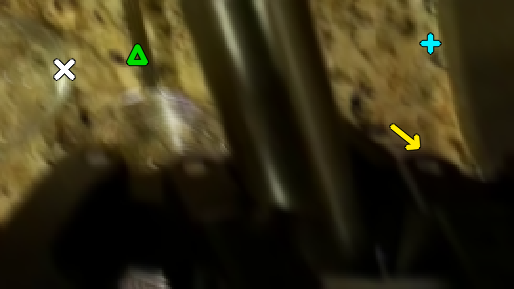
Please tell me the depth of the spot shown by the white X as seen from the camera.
0.452m
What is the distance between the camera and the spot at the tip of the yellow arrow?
0.469m
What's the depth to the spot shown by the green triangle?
0.433m
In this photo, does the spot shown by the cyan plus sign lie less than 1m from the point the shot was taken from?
yes
